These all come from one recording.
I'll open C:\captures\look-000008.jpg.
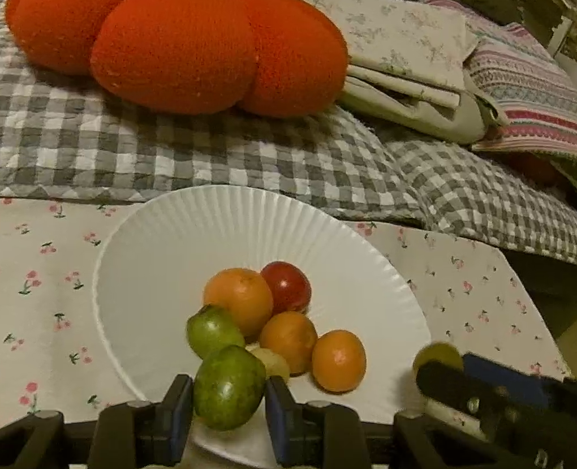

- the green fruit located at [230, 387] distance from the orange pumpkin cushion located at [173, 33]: 25 centimeters.
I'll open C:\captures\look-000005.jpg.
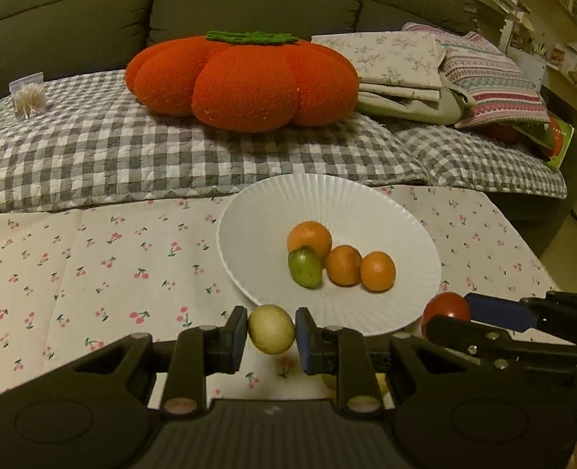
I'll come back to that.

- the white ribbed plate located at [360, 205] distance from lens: 35 centimeters.
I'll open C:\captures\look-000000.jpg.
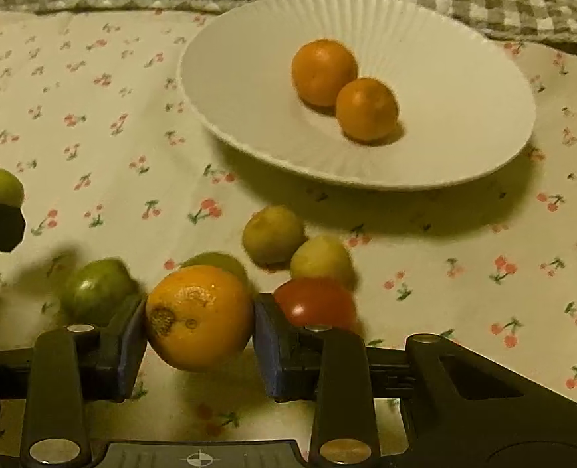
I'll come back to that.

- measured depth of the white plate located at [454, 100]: 30 centimeters.
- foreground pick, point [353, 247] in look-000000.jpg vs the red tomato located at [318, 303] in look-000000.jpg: The red tomato located at [318, 303] in look-000000.jpg.
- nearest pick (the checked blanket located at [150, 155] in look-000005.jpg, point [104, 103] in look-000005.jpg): The checked blanket located at [150, 155] in look-000005.jpg.
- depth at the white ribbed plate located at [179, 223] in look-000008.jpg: 27 centimeters.
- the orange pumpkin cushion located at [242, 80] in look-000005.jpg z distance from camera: 33 centimeters.
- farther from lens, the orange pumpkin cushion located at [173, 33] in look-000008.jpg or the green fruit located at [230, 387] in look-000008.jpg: The orange pumpkin cushion.
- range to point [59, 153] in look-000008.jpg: 28 centimeters.
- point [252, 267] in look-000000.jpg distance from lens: 23 centimeters.
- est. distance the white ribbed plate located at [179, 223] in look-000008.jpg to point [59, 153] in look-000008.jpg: 11 centimeters.
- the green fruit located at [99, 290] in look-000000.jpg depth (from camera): 19 centimeters.
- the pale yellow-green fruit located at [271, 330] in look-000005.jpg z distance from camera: 14 centimeters.
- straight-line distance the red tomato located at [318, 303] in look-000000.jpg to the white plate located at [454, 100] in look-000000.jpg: 18 centimeters.
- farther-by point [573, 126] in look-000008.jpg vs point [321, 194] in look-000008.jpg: 21 centimeters.
